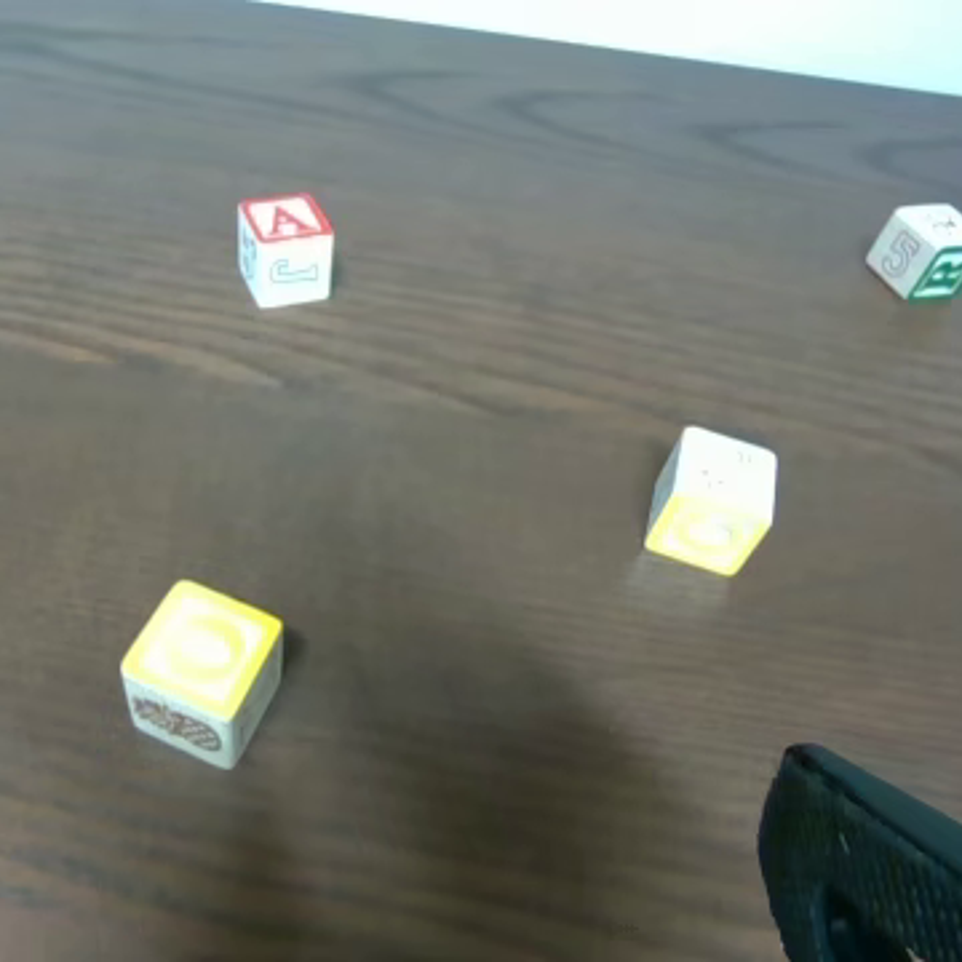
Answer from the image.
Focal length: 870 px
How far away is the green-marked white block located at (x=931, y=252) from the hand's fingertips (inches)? 15.3
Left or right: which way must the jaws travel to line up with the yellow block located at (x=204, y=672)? left
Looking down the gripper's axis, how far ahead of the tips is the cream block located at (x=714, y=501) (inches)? 6.3
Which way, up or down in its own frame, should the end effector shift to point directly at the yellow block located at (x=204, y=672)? down
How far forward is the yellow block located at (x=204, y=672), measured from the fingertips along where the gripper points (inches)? 3.6
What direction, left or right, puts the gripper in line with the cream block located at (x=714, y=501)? right
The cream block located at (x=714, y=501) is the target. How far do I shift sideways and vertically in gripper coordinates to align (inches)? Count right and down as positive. 4.2, 1.8
